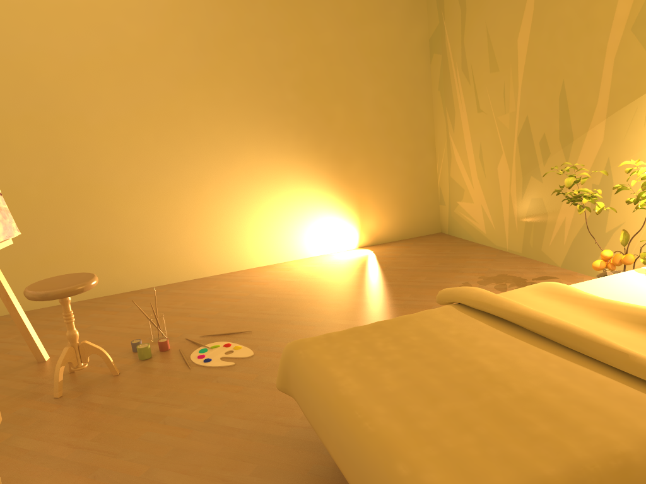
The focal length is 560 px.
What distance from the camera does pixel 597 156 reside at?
11.5ft

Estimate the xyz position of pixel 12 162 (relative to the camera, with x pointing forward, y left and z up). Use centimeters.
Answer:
(415, 230, 59)

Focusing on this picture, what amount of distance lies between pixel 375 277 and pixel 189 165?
5.80 feet

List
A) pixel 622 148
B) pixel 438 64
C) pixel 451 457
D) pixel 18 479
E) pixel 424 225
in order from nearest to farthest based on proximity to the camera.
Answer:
pixel 451 457, pixel 18 479, pixel 622 148, pixel 438 64, pixel 424 225

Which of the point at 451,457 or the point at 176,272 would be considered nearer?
the point at 451,457

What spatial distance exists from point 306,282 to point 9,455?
2.37 meters

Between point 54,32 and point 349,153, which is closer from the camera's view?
point 54,32

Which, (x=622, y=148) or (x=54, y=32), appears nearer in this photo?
(x=622, y=148)

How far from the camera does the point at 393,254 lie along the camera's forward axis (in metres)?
4.85

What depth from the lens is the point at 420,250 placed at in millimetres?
4879

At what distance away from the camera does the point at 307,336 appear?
3.23 meters

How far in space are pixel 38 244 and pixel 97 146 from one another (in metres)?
0.88

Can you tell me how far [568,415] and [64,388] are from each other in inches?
97.6

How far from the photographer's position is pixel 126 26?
4.25 metres

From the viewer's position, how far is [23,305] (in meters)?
4.34

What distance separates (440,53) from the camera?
4.96 meters

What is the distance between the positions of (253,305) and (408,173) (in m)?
2.16

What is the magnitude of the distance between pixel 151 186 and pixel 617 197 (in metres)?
3.37

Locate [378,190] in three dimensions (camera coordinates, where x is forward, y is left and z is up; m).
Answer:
(5.18, -0.51, 0.48)

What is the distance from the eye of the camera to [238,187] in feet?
15.6

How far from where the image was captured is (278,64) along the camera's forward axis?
184 inches

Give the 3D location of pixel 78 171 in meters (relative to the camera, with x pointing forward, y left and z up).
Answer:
(4.31, 1.88, 0.54)

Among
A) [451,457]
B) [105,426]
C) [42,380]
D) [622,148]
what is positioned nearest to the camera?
[451,457]
